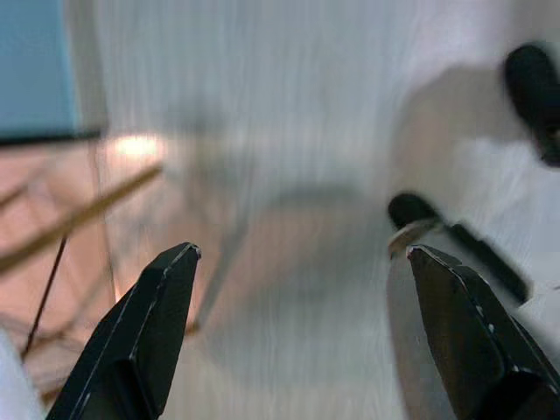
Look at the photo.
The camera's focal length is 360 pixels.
<question>What's the distance to point <66, 32> from the camera position? Measure in meters. A rough figure will do. Just the number.</question>
<answer>0.59</answer>
<question>Does point <210, 58> lie beyond 0.3 m of the camera? (Y/N)</question>
<answer>Y</answer>
<question>From the camera, how far is point <396, 100>? Measure in meters. A rough figure will do. Just the number.</question>
<answer>0.57</answer>
<question>Let me know the depth of point <442, 15>. Measure in meters. A rough figure will do. Just the number.</question>
<answer>0.53</answer>
<question>Let me check the distance from point <154, 102> to point <211, 12>. Measure in meters. A rough figure will do. Just the number.</question>
<answer>0.19</answer>
<question>How far back from the lens is point <154, 102>? Measure in meters. A rough figure will do. Just the number.</question>
<answer>0.66</answer>
<question>Is point <400, 182> less than 0.9 m away from where the picture was taken? (Y/N)</question>
<answer>Y</answer>
